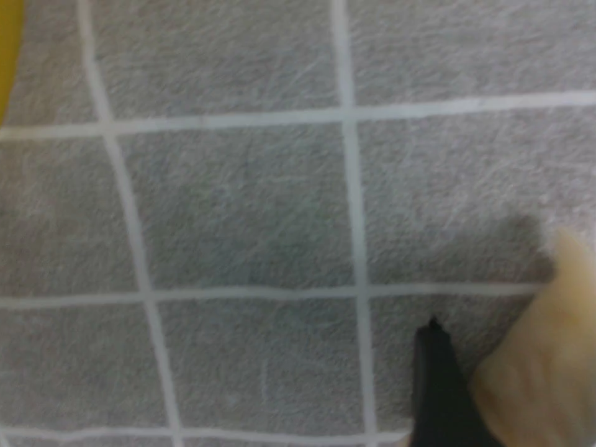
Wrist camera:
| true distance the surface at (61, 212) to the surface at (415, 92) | 3 inches |
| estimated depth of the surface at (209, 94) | 4 inches |
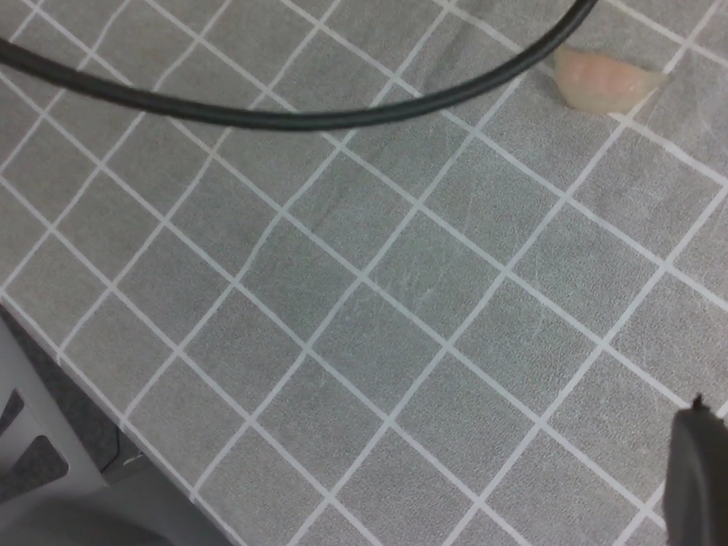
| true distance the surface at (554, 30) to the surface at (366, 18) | 3 inches |
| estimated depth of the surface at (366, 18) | 14 inches |
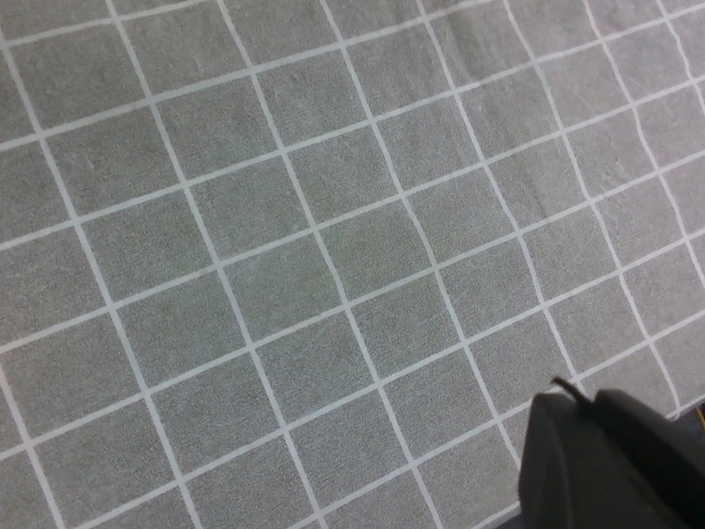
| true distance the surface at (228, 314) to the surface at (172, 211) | 2 inches |
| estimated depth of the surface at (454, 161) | 14 inches |
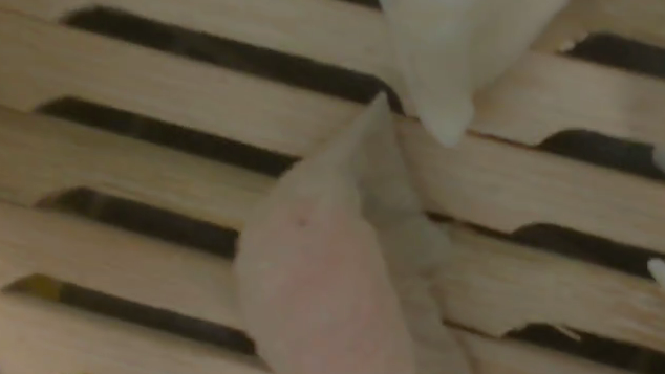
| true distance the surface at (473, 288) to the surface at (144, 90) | 2 inches |
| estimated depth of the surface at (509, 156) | 5 inches |
